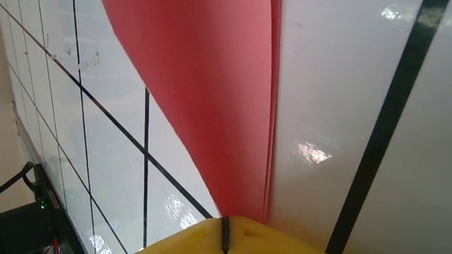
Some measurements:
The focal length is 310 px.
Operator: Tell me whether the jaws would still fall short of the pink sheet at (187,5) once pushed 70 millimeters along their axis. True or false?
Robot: False
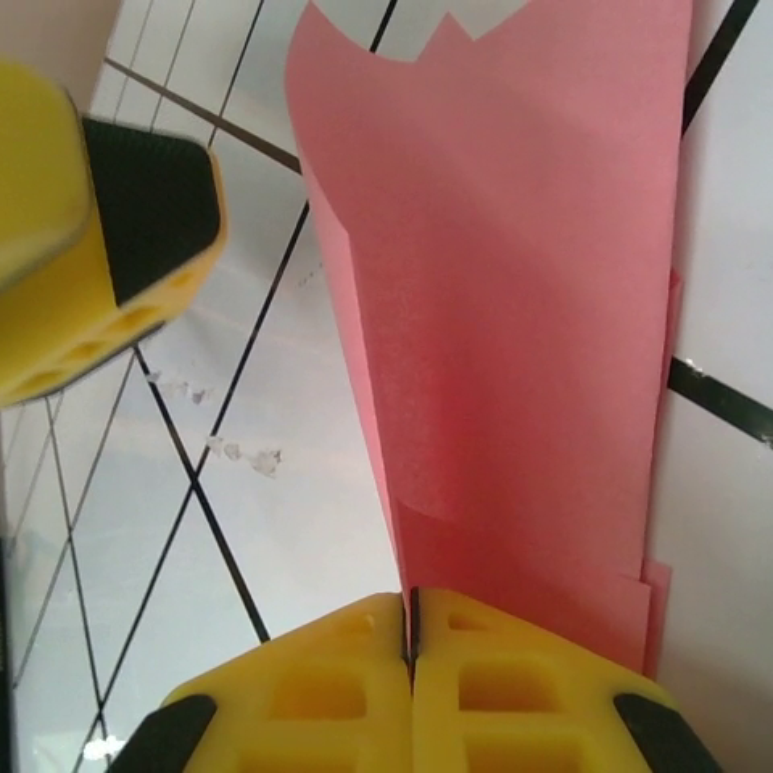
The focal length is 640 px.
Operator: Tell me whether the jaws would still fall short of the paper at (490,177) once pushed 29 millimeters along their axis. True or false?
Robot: True
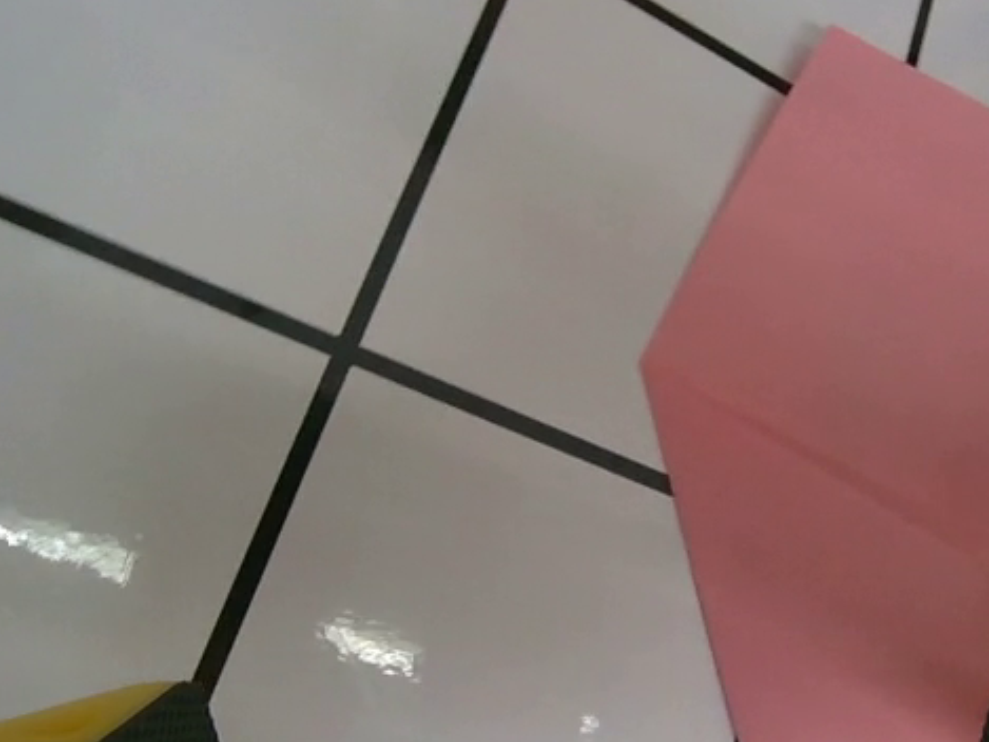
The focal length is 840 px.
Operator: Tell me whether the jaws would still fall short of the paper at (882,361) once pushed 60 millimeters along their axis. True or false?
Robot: True
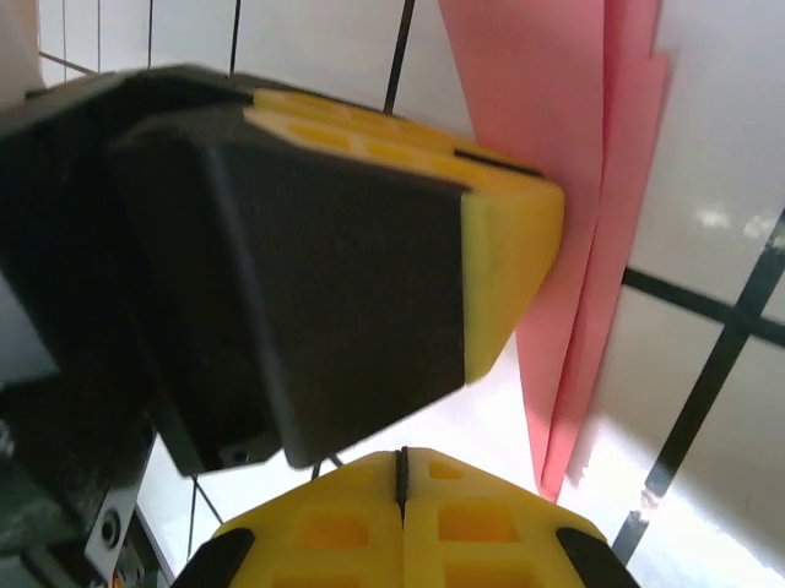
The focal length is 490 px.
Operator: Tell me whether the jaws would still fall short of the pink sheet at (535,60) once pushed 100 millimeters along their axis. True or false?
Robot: False
